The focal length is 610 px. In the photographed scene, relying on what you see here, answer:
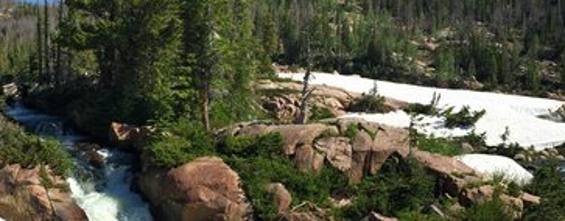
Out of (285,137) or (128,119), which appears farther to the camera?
(128,119)

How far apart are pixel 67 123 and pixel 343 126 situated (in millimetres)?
19220

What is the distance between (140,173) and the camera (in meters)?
25.9

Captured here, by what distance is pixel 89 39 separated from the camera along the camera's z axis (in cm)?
3810

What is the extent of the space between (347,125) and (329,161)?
10.4 feet

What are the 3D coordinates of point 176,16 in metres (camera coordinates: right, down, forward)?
(-5.91, -5.31, 35.34)

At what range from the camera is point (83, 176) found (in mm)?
25993

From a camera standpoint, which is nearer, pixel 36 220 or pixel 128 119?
pixel 36 220

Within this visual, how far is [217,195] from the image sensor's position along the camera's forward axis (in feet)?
74.6

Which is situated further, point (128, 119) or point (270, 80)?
point (270, 80)

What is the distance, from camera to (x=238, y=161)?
2456 cm

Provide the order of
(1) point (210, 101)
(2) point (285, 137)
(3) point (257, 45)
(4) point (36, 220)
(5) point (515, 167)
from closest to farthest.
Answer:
(4) point (36, 220), (2) point (285, 137), (5) point (515, 167), (1) point (210, 101), (3) point (257, 45)

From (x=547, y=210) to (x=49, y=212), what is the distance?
17534 millimetres

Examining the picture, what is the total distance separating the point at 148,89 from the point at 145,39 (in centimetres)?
281

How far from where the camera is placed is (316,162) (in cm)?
2501

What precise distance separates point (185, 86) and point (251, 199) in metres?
13.2

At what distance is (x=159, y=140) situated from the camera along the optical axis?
26.2 meters

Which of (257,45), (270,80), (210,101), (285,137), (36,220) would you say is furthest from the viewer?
(270,80)

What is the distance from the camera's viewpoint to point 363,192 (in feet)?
78.6

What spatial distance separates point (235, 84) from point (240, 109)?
5.41 ft

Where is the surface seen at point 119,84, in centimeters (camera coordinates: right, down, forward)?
(-979, -152, 3784)

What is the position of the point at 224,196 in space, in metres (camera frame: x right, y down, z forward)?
(-2.10, 3.22, 22.71)

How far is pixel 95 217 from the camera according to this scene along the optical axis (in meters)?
23.7
